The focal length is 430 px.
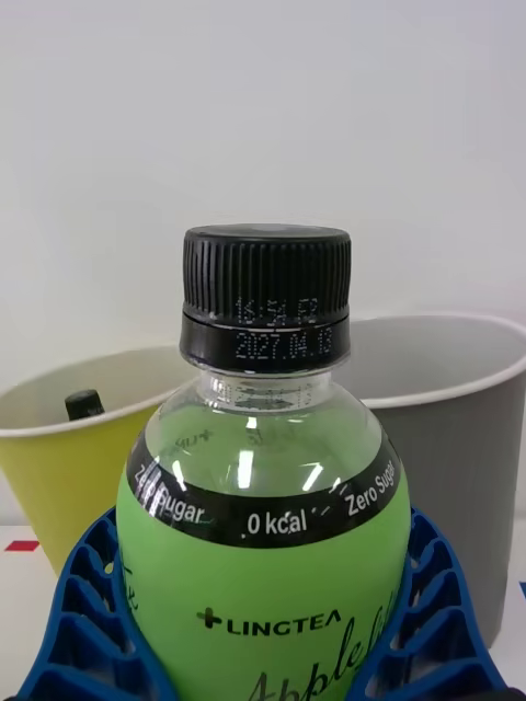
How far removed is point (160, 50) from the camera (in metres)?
0.359

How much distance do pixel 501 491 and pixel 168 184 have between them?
362mm

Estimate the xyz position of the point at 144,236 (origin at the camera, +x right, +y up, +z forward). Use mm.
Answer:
(-113, 111, 413)

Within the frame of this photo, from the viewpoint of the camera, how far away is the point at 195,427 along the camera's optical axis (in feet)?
0.296

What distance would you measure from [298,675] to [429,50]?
39.9 cm

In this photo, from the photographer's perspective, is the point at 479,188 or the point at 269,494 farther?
the point at 479,188

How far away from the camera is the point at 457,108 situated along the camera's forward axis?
334mm

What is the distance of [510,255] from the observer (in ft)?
1.182

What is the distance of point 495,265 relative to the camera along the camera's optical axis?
14.36 inches

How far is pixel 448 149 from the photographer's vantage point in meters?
0.345

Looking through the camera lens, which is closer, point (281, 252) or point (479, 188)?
point (281, 252)

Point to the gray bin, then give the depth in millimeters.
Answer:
(461, 438), 242 millimeters

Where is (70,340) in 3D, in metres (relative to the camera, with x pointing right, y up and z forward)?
(-0.205, 0.012, 0.461)

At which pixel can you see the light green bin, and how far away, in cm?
(67, 482), 29.6 cm

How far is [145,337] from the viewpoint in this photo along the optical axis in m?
0.445

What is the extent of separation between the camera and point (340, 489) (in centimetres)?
8.5

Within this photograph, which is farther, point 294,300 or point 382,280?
point 382,280

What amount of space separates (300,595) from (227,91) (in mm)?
387

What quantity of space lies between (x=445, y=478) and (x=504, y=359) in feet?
0.363

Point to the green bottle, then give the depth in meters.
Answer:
(269, 525), 0.080 meters
